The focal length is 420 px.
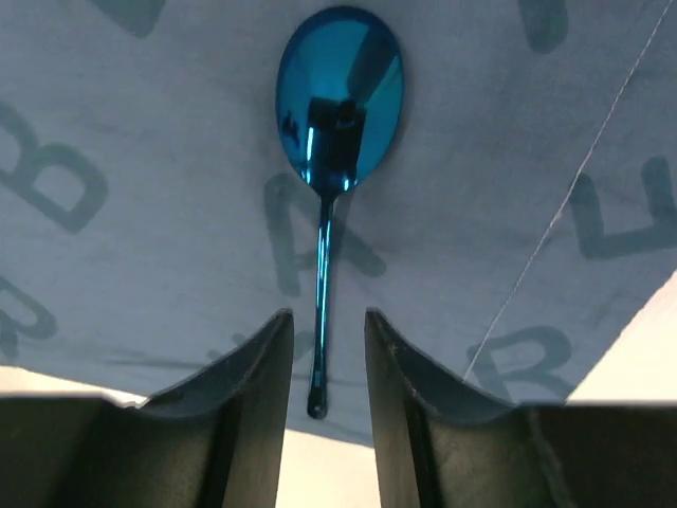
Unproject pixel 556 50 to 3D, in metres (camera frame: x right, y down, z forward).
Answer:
(0.064, -0.061, 0.121)

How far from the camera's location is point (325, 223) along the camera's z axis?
0.531 ft

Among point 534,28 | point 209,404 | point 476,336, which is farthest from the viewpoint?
point 476,336

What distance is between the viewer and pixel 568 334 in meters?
0.183

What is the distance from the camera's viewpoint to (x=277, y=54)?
130mm

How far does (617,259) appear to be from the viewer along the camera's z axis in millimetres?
158

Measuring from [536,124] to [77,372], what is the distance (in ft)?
0.897

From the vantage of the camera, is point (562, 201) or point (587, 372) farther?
point (587, 372)

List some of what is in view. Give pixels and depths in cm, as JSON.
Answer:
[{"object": "spoon", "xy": [339, 95], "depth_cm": 13.0}]

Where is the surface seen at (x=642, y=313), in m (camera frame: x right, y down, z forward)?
(0.128, 0.024, 0.172)

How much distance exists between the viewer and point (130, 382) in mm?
247

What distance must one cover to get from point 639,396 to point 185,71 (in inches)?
9.67

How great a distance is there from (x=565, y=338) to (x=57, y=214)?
0.230 meters

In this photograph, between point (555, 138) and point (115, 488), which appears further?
point (555, 138)

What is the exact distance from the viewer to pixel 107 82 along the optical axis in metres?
0.141

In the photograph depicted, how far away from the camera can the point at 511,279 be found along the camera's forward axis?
16.9 centimetres

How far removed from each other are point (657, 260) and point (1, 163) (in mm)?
262

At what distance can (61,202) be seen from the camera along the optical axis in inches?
6.85
